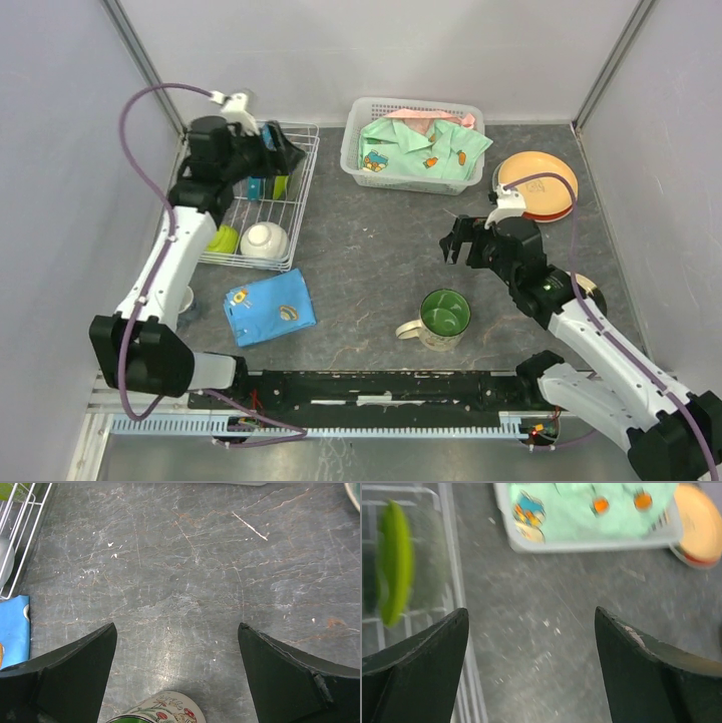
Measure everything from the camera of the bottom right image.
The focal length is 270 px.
<question>How far is the lime-green plate @ x=395, y=576 from where the fingertips are, in cm?</question>
<answer>19.6 cm.</answer>
